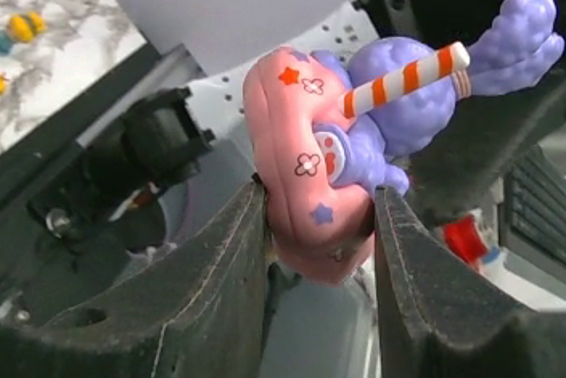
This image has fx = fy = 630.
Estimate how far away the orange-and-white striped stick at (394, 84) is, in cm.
14.2
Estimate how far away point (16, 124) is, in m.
0.610
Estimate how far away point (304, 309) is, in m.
0.892
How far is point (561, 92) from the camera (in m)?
0.231
